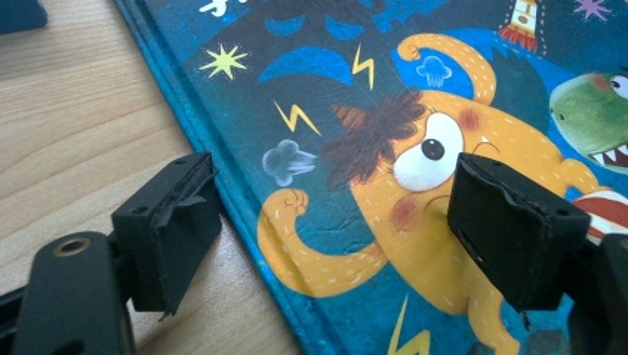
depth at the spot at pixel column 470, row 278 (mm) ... 93
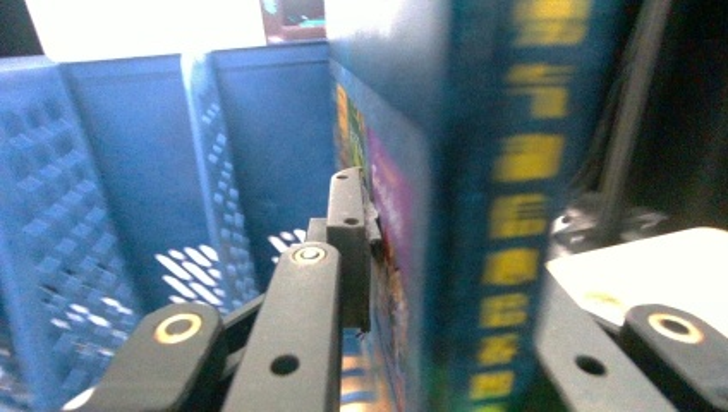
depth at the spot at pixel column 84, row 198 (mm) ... 220
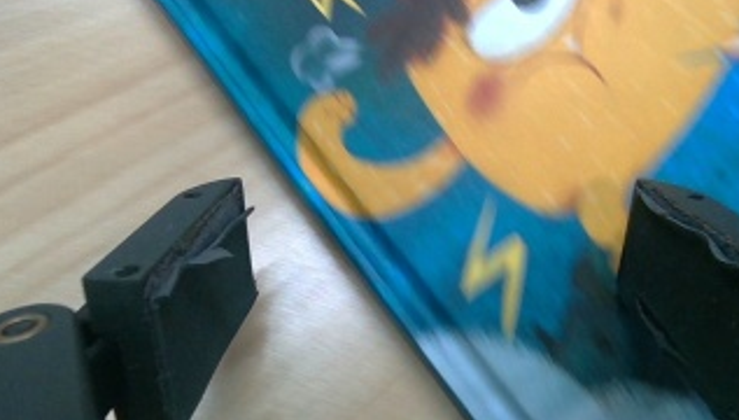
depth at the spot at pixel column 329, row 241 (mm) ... 115
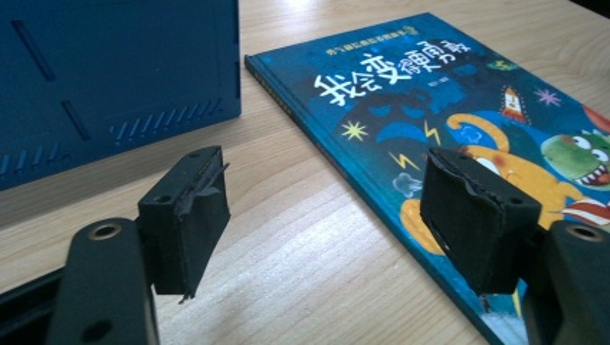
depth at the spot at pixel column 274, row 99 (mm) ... 221
